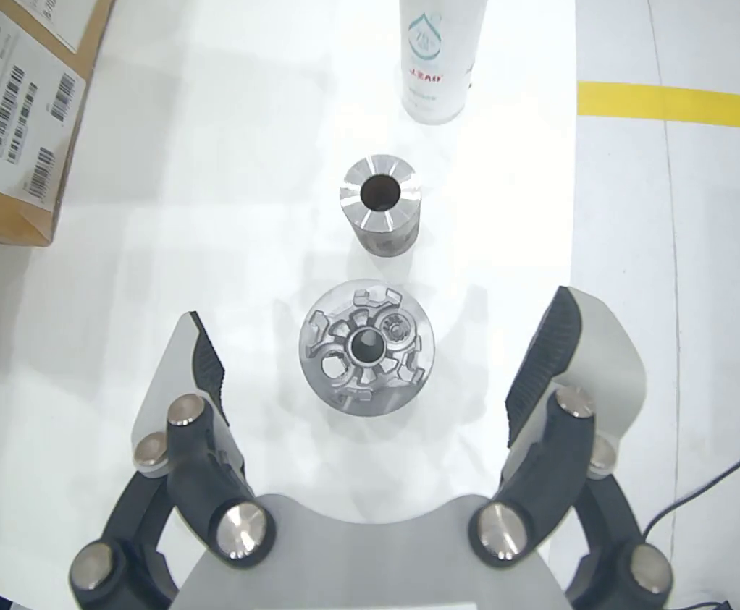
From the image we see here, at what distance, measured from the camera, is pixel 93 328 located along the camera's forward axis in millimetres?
233

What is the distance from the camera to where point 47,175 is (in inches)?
8.82

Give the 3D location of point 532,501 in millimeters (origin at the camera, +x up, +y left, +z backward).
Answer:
(-36, -29, -63)

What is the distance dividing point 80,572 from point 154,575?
1.3 cm

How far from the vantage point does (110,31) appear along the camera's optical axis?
250 mm

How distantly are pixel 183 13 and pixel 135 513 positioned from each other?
319 millimetres

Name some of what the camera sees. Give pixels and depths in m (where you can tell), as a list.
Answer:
- steel cylinder [380,202]: 0.166 m
- clear bottle [442,18]

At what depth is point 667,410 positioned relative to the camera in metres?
0.730

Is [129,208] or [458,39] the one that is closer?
[458,39]

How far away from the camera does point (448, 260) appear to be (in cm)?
20.4

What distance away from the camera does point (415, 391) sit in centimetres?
15.0

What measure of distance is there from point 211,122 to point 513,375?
25.0cm

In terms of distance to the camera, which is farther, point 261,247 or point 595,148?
point 595,148

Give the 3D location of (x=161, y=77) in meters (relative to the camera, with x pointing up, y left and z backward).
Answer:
(0.161, 0.151, -0.238)

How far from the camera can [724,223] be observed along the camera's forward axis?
29.46 inches

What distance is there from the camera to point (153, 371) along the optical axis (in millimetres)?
225

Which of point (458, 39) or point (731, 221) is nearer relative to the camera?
point (458, 39)
